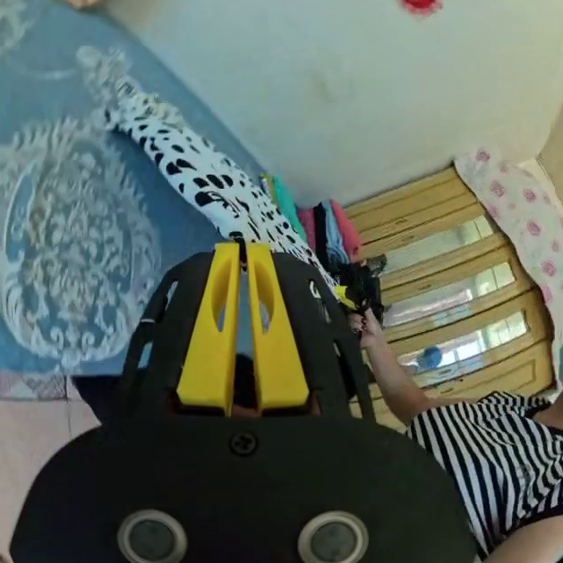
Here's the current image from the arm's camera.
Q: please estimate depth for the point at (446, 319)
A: ~1922 millimetres
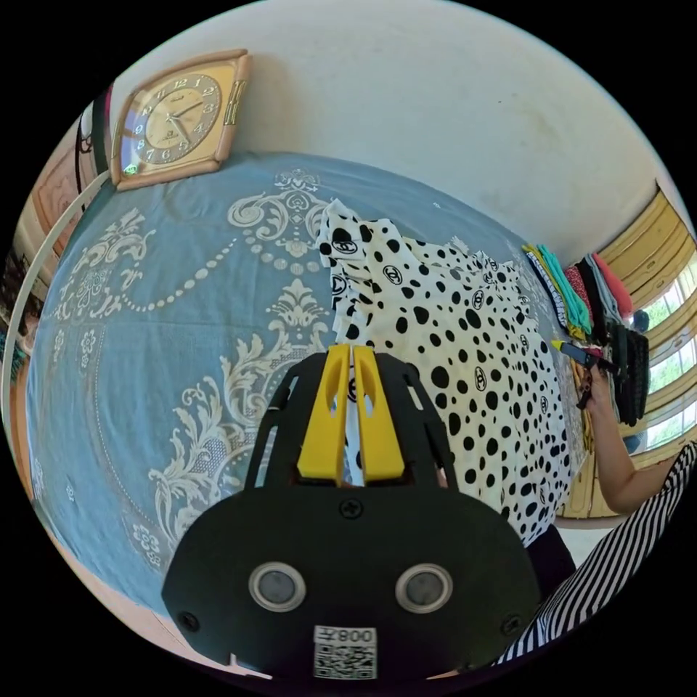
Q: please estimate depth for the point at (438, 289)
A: ~369 millimetres
